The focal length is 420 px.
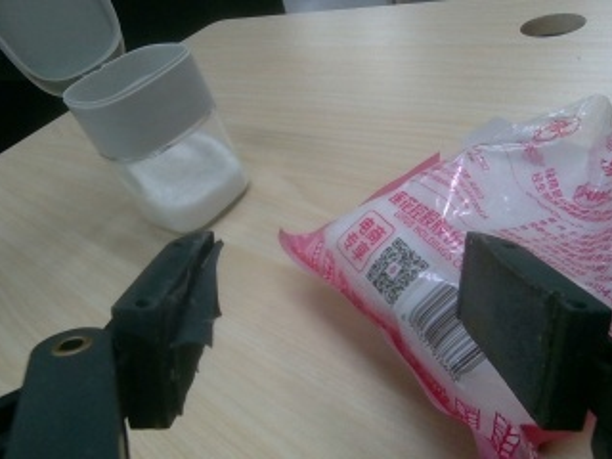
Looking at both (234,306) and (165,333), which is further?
(234,306)

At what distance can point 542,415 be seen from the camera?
0.07 m

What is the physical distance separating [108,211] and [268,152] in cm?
14.3

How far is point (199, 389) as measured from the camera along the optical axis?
19.8cm

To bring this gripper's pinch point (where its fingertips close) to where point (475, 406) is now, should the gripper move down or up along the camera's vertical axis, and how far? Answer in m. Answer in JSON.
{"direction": "down", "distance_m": 0.047}

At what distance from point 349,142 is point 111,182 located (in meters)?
0.22

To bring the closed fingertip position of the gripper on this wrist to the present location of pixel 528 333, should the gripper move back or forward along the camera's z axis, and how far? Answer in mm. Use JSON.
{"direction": "back", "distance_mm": 38}

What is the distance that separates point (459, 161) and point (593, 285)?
0.263 ft

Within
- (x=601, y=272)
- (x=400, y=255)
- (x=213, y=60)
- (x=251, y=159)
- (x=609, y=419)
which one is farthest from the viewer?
(x=213, y=60)

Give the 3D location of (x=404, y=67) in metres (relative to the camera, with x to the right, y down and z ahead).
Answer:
(0.091, -0.150, 0.385)

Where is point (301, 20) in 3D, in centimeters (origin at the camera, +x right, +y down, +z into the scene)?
(-0.7, -29.0, 57.4)

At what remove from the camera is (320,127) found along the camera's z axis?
13.71 inches

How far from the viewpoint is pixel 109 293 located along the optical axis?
0.876 feet

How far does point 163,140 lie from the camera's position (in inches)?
9.58

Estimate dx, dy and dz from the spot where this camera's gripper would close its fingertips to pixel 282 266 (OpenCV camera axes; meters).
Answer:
(-0.021, 0.015, 0.130)

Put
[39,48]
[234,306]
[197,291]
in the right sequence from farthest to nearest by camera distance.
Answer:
[39,48] > [234,306] > [197,291]

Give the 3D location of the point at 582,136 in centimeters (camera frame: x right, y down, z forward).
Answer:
(12.6, -4.2, 19.0)

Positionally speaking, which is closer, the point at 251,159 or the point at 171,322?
the point at 171,322

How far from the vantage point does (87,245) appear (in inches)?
12.41

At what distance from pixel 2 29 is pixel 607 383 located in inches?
12.60

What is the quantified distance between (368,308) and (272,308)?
0.07 metres

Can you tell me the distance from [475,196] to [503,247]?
9.0cm

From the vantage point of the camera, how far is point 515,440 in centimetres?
12.0

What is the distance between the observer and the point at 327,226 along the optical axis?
0.671ft

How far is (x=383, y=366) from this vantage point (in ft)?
0.60

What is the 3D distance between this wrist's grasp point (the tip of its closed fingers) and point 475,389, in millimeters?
62

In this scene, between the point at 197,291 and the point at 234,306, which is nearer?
the point at 197,291
